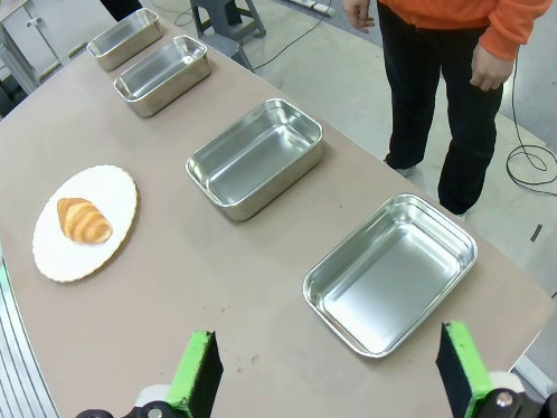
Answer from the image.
### Can you estimate how far the spot at (393, 178) is from the spot at (181, 57)? Report lengths in millimetres. Roughly is fine. Tell me briefly.
Straight line: 530 mm.

### how far away is the spot at (217, 221) from the camera in this shot
Report lengths in millimetres. Roughly is fine. Tell me briefly.
Depth: 572 mm.

### What's nearer the camera in this picture, the spot at (109, 243) or the spot at (81, 401)? Tell me briefly.
Closer: the spot at (81, 401)

